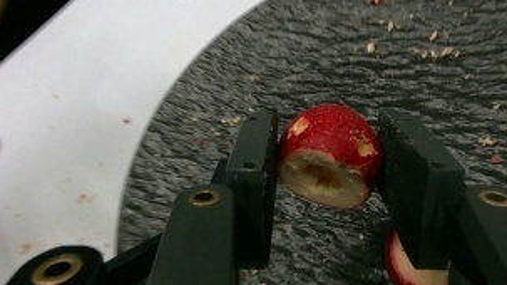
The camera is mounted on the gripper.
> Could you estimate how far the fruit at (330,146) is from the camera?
9.4 centimetres
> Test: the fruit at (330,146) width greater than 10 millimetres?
yes
